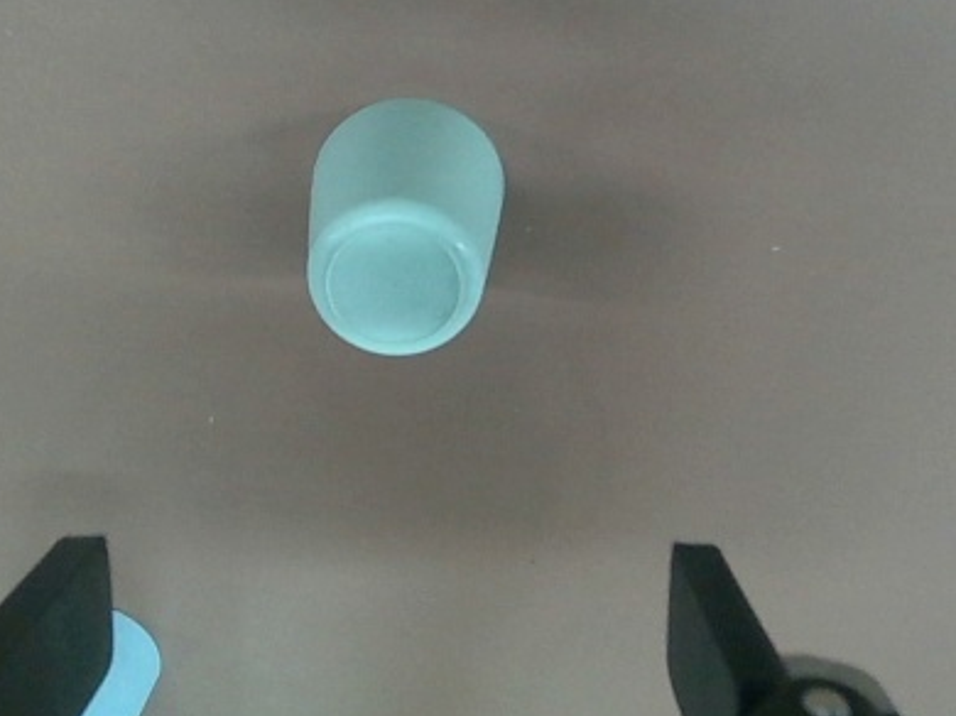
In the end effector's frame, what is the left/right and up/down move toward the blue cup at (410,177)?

Left by 0.5 cm and up by 5.6 cm.

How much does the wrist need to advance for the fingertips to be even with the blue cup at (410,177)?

Approximately 15.4 cm.

